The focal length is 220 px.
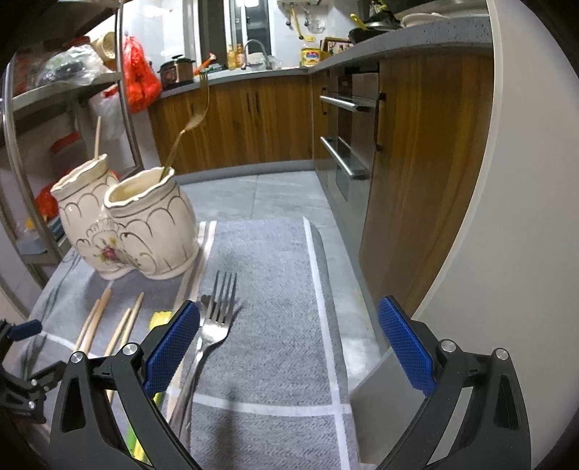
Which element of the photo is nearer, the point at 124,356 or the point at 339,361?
the point at 124,356

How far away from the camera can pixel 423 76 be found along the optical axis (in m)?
0.247

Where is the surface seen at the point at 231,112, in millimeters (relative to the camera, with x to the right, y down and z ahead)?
(-410, -880, 1336)

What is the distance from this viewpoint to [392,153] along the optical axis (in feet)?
1.428

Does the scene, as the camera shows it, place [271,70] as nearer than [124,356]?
No

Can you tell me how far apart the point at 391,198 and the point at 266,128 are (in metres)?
1.244

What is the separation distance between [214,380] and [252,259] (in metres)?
0.128

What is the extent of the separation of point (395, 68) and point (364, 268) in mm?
598

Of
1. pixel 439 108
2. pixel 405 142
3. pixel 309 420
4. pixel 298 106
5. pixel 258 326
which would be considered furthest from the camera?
pixel 298 106

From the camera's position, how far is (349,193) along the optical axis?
81.2 centimetres

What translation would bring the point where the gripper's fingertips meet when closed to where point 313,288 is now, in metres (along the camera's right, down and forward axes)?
(0.020, 0.008, 0.066)

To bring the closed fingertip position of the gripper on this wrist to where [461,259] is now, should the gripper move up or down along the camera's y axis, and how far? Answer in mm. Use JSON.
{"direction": "up", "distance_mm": 20}

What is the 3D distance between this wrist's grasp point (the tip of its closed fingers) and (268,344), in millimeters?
53

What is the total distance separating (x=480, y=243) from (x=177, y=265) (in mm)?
270

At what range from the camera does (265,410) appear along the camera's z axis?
0.114 metres

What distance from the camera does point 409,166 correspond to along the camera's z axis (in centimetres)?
37.7

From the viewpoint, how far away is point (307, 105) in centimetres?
134.0

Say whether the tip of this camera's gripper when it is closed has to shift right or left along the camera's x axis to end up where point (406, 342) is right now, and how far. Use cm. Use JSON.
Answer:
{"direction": "right", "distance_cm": 4.7}

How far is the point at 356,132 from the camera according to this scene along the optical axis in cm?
63.9

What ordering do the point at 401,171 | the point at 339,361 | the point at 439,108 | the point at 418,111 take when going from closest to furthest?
the point at 339,361 → the point at 439,108 → the point at 418,111 → the point at 401,171

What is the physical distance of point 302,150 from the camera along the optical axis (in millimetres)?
1564

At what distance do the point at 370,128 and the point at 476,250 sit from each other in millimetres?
512

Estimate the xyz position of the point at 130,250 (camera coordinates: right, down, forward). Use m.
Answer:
(-0.149, 0.010, 0.169)

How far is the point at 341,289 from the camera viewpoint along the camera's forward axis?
0.830m

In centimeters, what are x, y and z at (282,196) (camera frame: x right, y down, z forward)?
(-5.0, -26.8, 139.0)

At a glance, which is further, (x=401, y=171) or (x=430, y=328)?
(x=401, y=171)

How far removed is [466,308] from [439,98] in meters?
0.302
